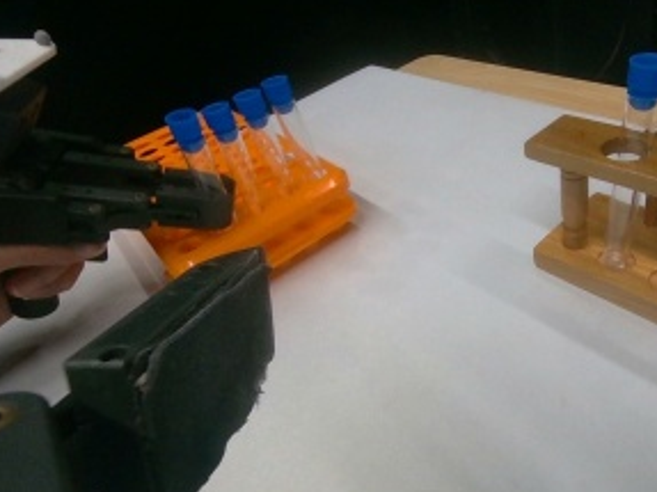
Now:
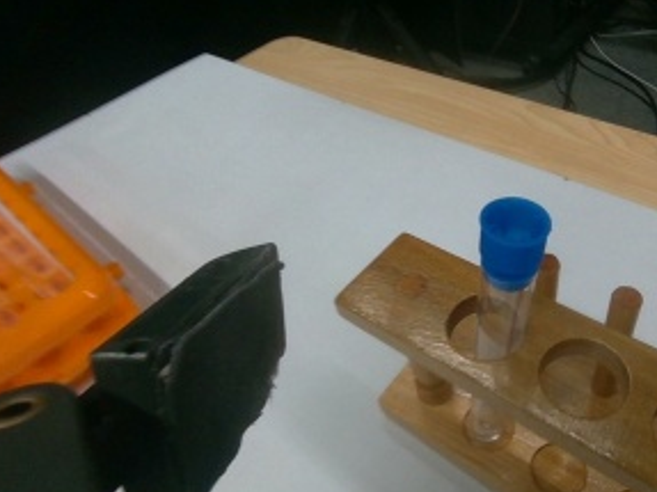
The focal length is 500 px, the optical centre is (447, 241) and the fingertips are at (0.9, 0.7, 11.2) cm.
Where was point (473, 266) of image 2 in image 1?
[614, 126]
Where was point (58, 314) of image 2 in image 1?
[312, 194]
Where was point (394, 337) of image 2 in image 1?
[567, 157]
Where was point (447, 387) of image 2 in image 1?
[587, 235]
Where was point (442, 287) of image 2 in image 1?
[595, 135]
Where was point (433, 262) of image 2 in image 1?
[587, 125]
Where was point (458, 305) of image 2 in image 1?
[606, 142]
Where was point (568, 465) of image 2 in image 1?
out of view
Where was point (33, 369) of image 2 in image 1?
[294, 230]
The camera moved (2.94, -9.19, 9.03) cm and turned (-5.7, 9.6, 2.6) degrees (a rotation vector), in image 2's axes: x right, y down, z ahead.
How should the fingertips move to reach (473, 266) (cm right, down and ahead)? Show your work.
Match in image 1: (614, 126)
Lens distortion: small
Without the rotation = (614, 126) rotated by (5.7, -9.6, -2.6) degrees = (522, 72)
Parallax in y = 72 − 266 = -194 px
Pixels from centre = 72 − 241 = -169 px
Depth = (focal length × move down − pixels from centre × move ahead) / parallax = (500 × (-9.19) − (-169) × 9.03) / (-194) = (-4595 − (-1526.07)) / (-194) = -3068.93 / (-194) = 15.8 cm
Right of the camera = (x − centre x) × depth / focal length = (473 − 447) × 15.8 / 500 = 0.8 cm
Down from the camera = (y − centre y) × depth / focal length = (266 − 241) × 15.8 / 500 = 0.8 cm
Offset = (right, down, depth) − fingertips = (0.8, 0.8, 15.8) − (0.9, 0.7, 11.2) = (-0.1, 0.1, 4.6) cm
Is that point where the fingertips would close? no
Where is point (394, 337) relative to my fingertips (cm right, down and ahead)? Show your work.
Match in image 1: (567, 157)
Lens distortion: small
Without the rotation = (567, 157) rotated by (5.7, -9.6, -2.6) degrees = (478, 104)
Parallax in y = 104 − 337 = -233 px
Pixels from centre = 104 − 241 = -137 px
Depth = (focal length × move down − pixels from centre × move ahead) / parallax = (500 × (-9.19) − (-137) × 9.03) / (-233) = (-4595 − (-1237.11)) / (-233) = -3357.89 / (-233) = 14.4 cm
Right of the camera = (x − centre x) × depth / focal length = (394 − 447) × 14.4 / 500 = -1.5 cm
Down from the camera = (y − centre y) × depth / focal length = (337 − 241) × 14.4 / 500 = 2.8 cm
Offset = (right, down, depth) − fingertips = (-1.5, 2.8, 14.4) − (0.9, 0.7, 11.2) = (-2.4, 2.1, 3.2) cm
Is that point where the fingertips would close? no
